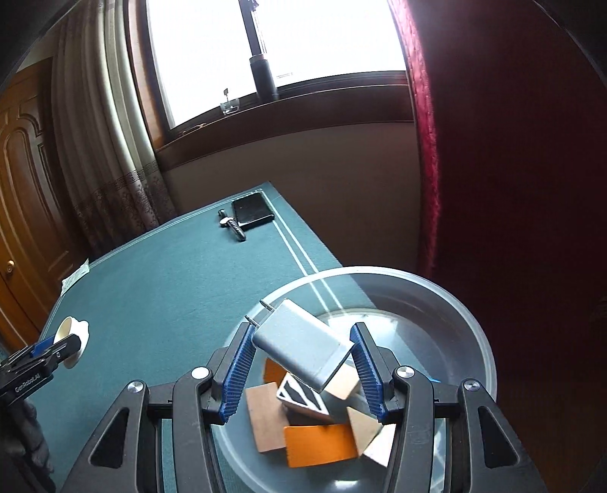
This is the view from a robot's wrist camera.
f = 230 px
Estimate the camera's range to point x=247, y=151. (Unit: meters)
Approx. 0.703 meters.
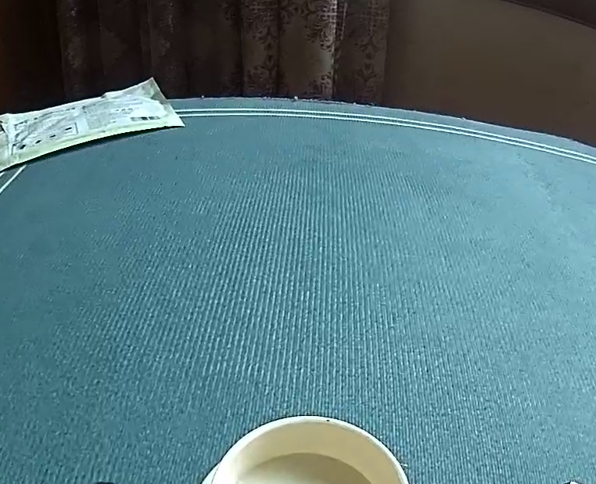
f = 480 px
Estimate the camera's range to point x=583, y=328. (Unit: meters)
Approx. 0.192 meters.
